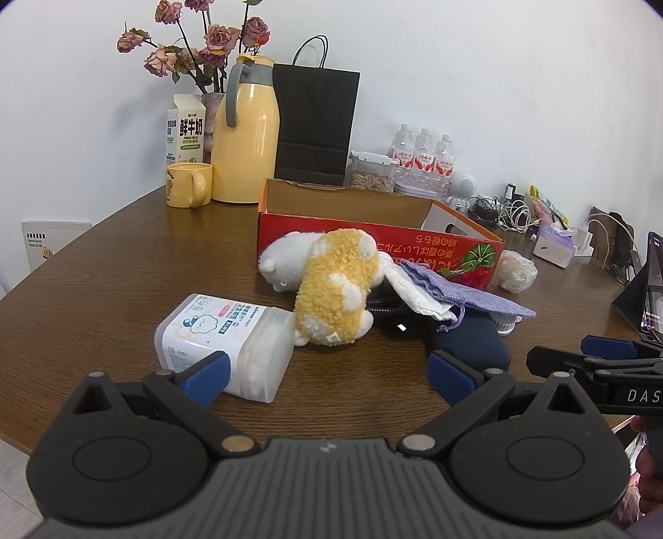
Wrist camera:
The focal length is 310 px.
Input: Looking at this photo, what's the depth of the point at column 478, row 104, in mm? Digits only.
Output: 761
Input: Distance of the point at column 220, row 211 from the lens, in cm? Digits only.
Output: 54.4
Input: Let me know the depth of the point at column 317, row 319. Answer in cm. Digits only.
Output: 22.1
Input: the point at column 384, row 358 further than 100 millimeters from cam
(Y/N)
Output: Y.
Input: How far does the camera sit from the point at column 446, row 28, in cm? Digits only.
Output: 64.6
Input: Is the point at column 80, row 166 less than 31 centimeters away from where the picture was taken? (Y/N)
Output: N.
